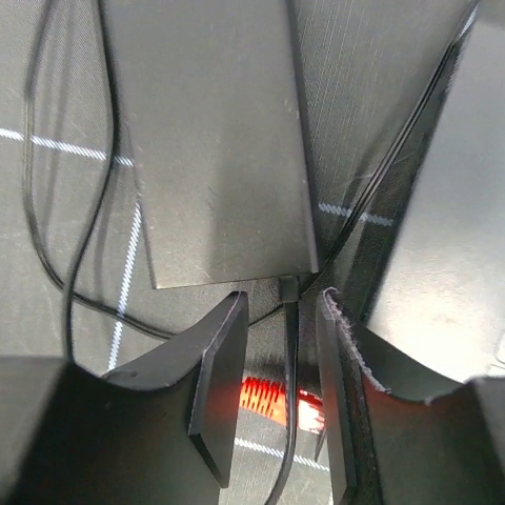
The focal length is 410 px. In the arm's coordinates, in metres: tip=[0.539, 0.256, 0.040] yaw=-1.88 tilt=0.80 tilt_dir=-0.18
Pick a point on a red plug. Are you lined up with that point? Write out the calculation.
Red plug: at (263, 397)
Spot straight below the gripper: (280, 300)
Error right in the image: about -0.007 m
Error up in the image: about -0.039 m
Image right, in the arm's axes = (cos(yaw), sin(yaw)) = (cos(-1.88), sin(-1.88)) = (-0.304, -0.953)
Image up, in the arm's axes = (-sin(yaw), cos(yaw)) = (0.953, -0.304)
Move = error right * image right + error up * image up = -0.007 * (-0.304, -0.953) + (-0.039) * (0.953, -0.304) = (-0.035, 0.019) m
Goal = tip + move = (0.539, 0.256) + (-0.035, 0.019) = (0.504, 0.275) m
Distance to move = sqrt((-0.035)^2 + 0.019^2) = 0.040 m
Lined up (within 0.02 m)? 0.040 >= 0.02, so no
